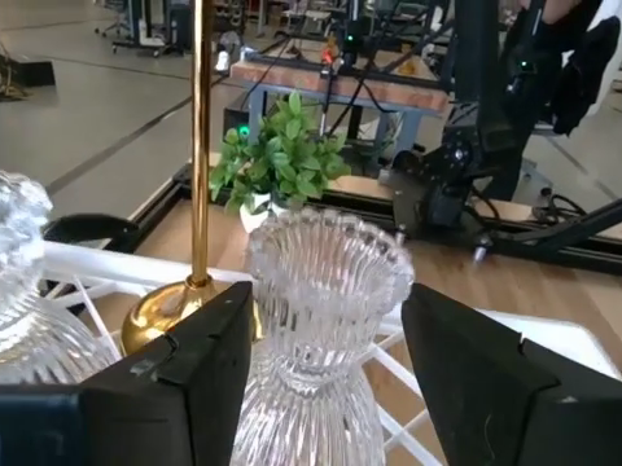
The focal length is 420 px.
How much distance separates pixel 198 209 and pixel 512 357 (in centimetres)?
13.3

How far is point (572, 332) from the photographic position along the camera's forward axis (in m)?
0.22

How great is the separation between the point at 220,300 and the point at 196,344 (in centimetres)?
2.2

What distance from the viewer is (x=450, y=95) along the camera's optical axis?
1532mm

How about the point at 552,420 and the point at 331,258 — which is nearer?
the point at 552,420

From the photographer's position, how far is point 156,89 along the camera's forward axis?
165.73 inches

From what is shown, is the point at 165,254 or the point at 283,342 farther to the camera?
the point at 165,254

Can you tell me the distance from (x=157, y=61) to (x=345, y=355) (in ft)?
18.45

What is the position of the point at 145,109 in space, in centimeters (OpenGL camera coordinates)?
(-146.7, 109.8, -365.4)

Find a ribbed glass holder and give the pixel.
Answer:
(322,325)

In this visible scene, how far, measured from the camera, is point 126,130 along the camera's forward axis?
10.504ft

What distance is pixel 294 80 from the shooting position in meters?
1.52

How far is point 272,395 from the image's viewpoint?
0.11 m

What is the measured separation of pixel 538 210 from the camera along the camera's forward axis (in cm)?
68.8

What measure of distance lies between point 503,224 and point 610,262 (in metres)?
0.14

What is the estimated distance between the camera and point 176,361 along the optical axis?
0.213 feet

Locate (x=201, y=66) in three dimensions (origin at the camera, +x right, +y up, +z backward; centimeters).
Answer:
(-3.6, 5.5, -13.6)

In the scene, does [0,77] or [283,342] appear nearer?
[283,342]
